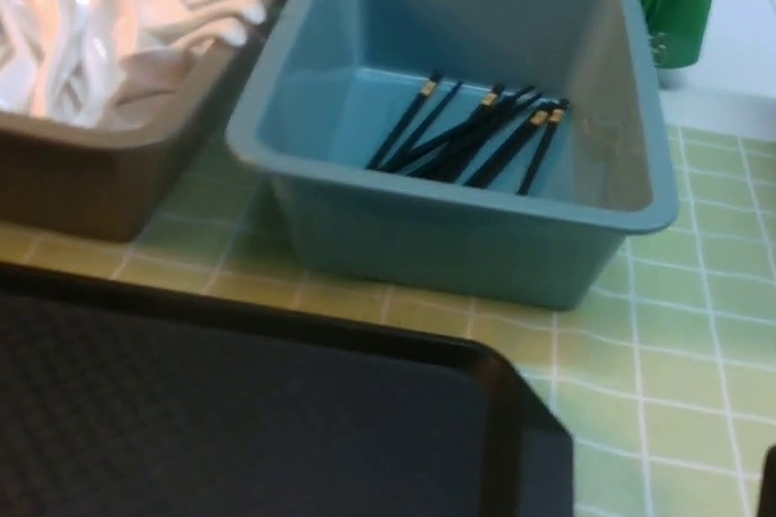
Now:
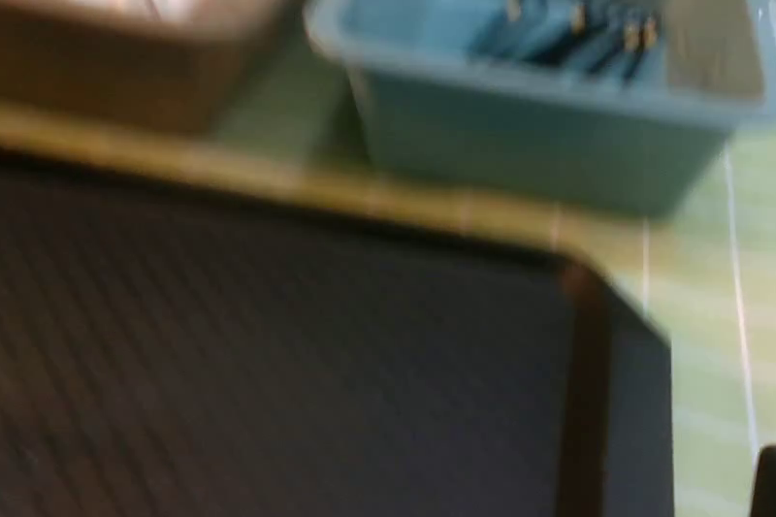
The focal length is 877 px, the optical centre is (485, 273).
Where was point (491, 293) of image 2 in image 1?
[409, 392]
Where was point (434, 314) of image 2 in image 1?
[355, 417]
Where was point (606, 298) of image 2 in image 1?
[516, 397]
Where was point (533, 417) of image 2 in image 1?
out of view
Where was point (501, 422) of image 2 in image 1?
out of view
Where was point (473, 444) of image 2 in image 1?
out of view
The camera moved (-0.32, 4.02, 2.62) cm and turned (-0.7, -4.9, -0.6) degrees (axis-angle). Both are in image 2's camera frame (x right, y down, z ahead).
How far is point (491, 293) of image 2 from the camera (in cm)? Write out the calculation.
In image 1: (409, 392)
Lens distortion: small
Corrected for the turn = (409, 392) rotated by (0.7, 4.9, 0.6) degrees = (483, 380)
Parallax in y = 380 − 293 = 87 px
Pixels from centre = 380 − 273 = 107 px
Depth = (focal length × move down − pixels from centre × move ahead) / parallax = (877 × 4.02 − 107 × 2.62) / 87 = (3525.54 − 280.34) / 87 = 3245.2 / 87 = 37.3 cm
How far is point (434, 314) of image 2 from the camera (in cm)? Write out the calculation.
In image 1: (355, 417)
Lens distortion: small
Corrected for the turn = (355, 417) rotated by (0.7, 4.9, 0.6) degrees = (430, 404)
Parallax in y = 404 − 314 = 90 px
Pixels from centre = 404 − 273 = 131 px
Depth = (focal length × move down − pixels from centre × move ahead) / parallax = (877 × 4.02 − 131 × 2.62) / 90 = (3525.54 − 343.22) / 90 = 3182.32 / 90 = 35.4 cm
